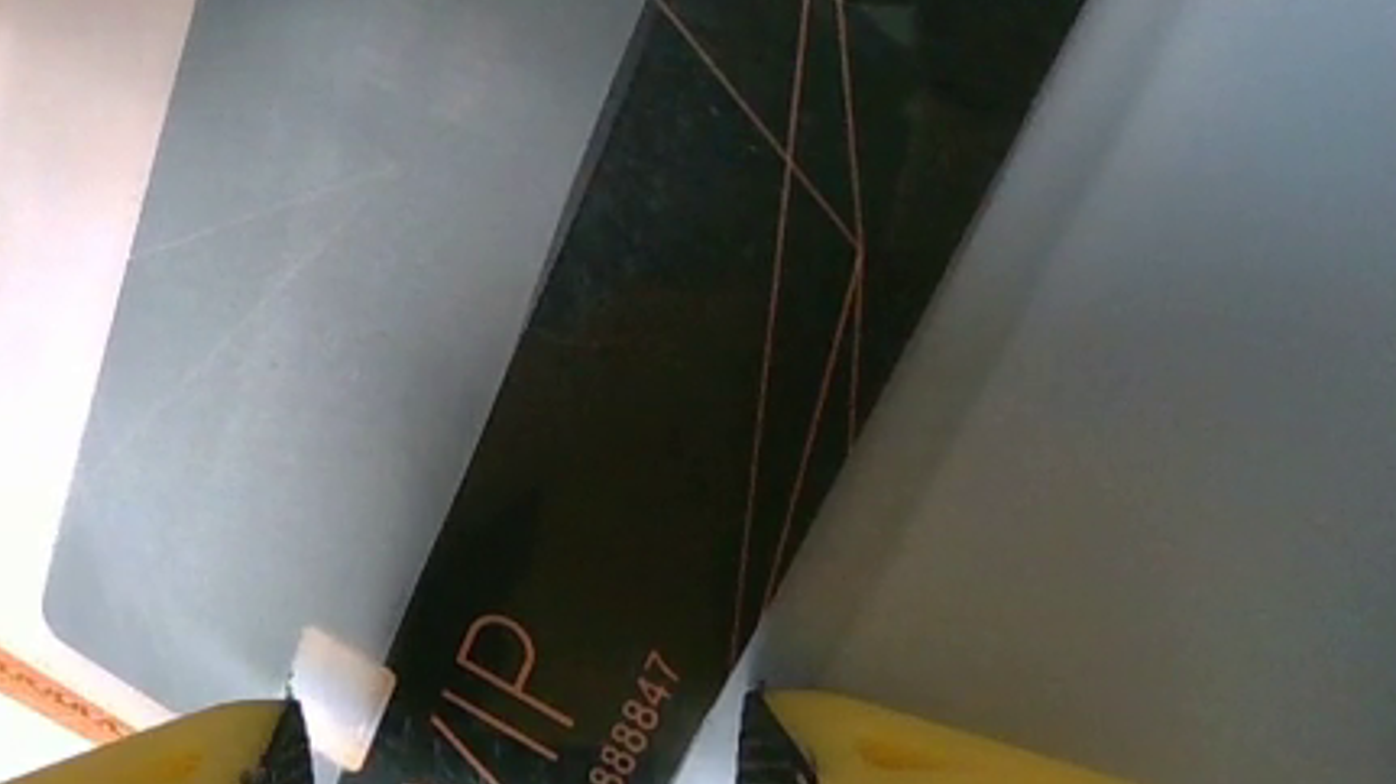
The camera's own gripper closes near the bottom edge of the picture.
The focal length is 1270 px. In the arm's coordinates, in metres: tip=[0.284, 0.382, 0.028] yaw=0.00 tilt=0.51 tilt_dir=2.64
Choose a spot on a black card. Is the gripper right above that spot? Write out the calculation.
Black card: pixel (762, 306)
Spot straight below the gripper: (566, 710)
Offset right in the picture ≈ 0.015 m
Offset up in the picture ≈ 0.034 m
Picture right, in the arm's axes = (cos(yaw), sin(yaw)) = (cos(0.00), sin(0.00)) = (1.000, 0.000)
Picture up, in the arm's axes = (-sin(yaw), cos(yaw)) = (0.000, 1.000)
Move = offset right × picture right + offset up × picture up = 0.015 × (1.000, 0.000) + 0.034 × (0.000, 1.000) = (0.015, 0.034) m
Goal = tip + move = (0.284, 0.382) + (0.015, 0.034) = (0.299, 0.416) m
Length of the move = √(0.015² + 0.034²) = 0.037 m
Lined up (within 0.02 m)? 0.037 ≥ 0.02, so no
